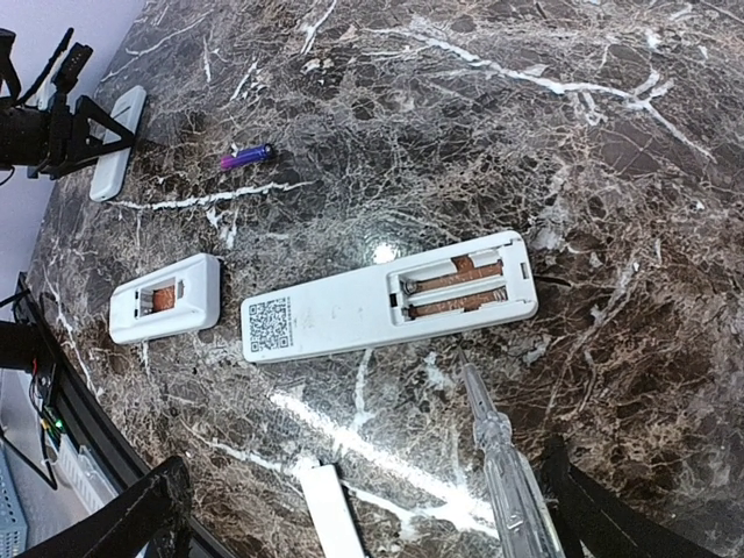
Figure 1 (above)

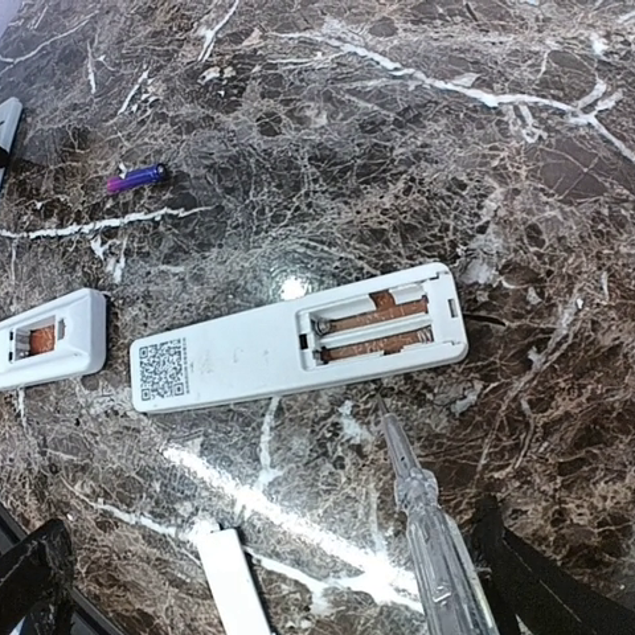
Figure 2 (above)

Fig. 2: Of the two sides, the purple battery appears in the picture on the left.
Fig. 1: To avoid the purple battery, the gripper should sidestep right.
